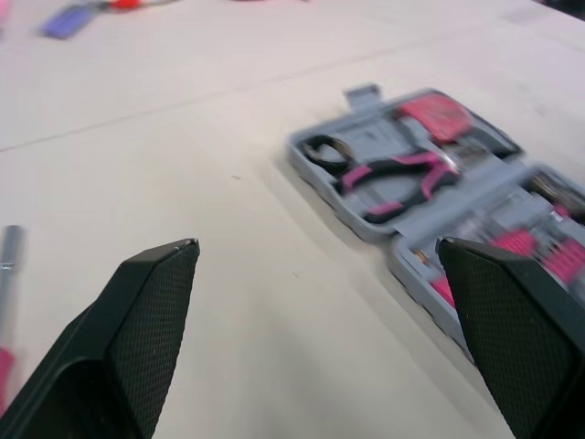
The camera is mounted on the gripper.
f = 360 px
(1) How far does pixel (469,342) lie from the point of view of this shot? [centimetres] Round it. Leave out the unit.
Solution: 9
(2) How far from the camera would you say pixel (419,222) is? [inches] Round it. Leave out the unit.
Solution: 10
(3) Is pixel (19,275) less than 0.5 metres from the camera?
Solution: Yes
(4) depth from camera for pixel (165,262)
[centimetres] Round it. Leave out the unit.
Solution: 8
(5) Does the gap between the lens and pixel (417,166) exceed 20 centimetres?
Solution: Yes
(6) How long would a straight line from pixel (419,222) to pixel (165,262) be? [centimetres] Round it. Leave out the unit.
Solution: 22
